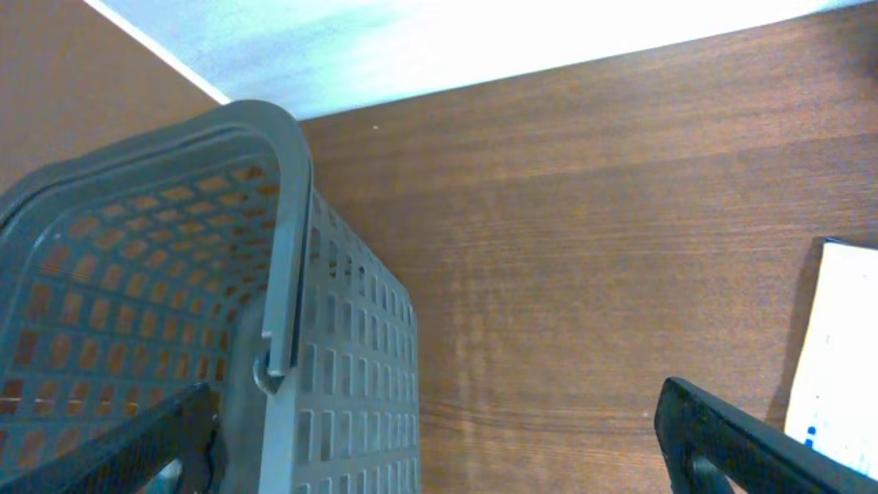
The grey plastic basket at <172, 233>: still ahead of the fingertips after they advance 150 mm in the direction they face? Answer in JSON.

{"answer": true}

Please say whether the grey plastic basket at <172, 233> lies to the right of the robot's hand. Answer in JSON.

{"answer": false}

